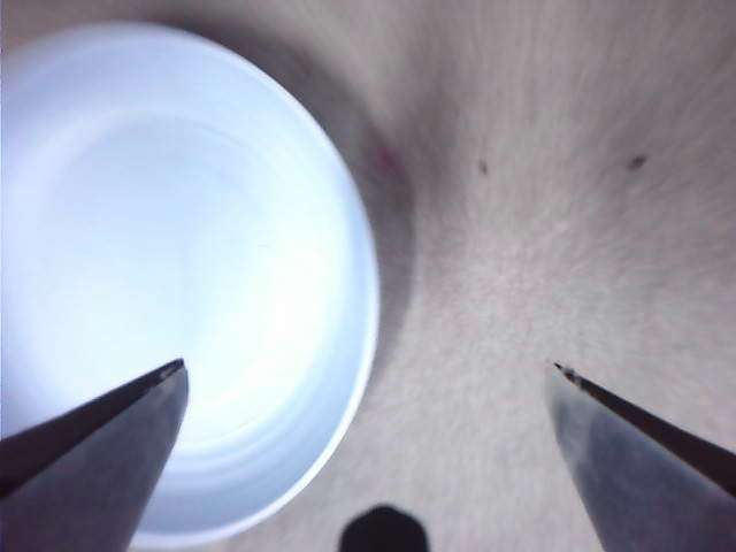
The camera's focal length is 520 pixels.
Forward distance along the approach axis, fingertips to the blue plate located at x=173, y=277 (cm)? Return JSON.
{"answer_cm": 9.4}
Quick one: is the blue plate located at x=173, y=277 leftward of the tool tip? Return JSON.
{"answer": true}
